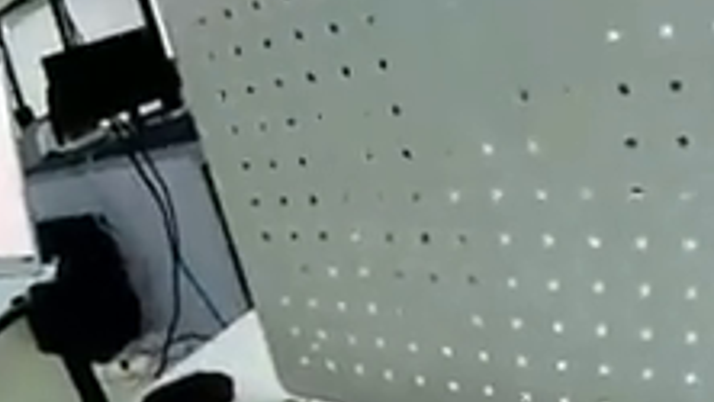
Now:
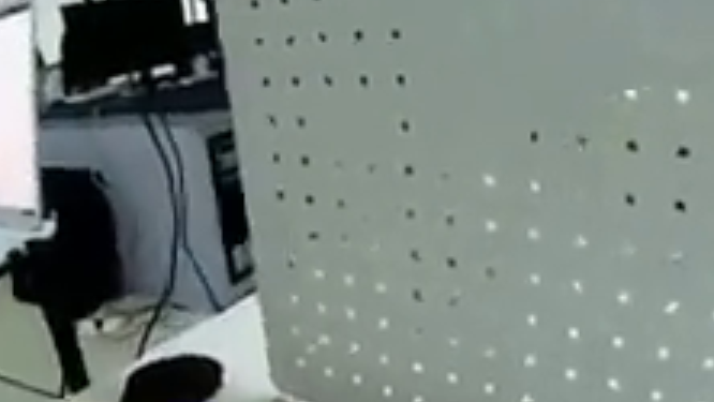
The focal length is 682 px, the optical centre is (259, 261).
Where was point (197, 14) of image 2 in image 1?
[177, 47]
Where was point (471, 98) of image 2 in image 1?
[414, 75]
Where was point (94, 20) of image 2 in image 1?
[76, 67]
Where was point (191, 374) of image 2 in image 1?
[202, 390]
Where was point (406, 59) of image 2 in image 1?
[348, 49]
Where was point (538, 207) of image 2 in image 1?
[496, 168]
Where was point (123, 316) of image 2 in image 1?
[148, 355]
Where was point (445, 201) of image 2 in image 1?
[408, 178]
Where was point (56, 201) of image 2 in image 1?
[57, 246]
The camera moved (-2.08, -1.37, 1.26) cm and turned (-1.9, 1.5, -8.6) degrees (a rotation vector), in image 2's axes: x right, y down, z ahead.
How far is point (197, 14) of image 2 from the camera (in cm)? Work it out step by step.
In image 1: (177, 47)
Lens distortion: too large to triangulate
Depth by eye ≈ 440.1 cm
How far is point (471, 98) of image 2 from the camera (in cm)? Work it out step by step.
In image 1: (414, 75)
Lens distortion: too large to triangulate
Depth by eye ≈ 33.2 cm
